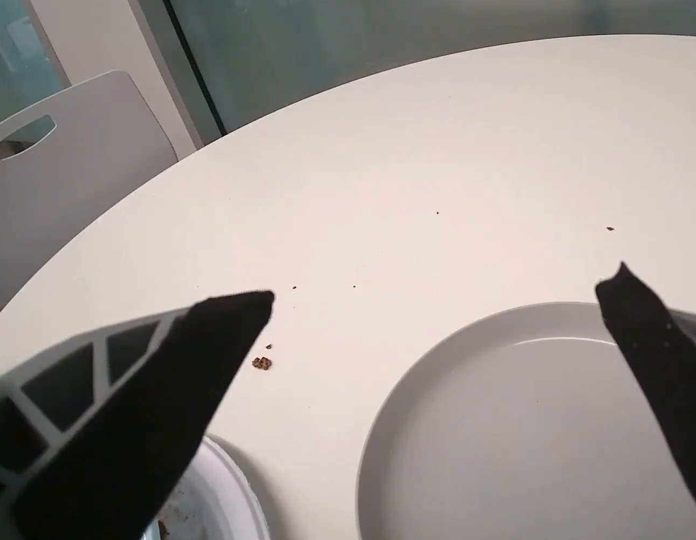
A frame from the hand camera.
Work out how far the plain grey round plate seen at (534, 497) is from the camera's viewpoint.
24.1 centimetres
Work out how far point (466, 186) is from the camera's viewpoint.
44.3 centimetres
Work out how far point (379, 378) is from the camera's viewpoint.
32.3 centimetres
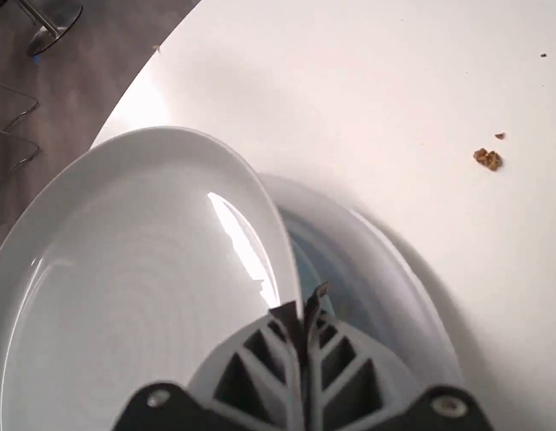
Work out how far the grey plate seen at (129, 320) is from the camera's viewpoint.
17.3 centimetres
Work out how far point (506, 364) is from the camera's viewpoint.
13.6 centimetres
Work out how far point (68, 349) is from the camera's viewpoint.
18.0 centimetres
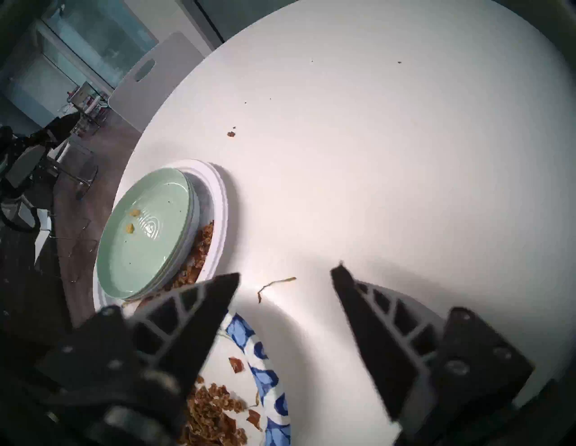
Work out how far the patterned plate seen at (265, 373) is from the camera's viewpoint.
12.6 centimetres
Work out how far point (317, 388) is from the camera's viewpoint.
14.9 centimetres
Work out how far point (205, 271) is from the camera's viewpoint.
21.1 centimetres
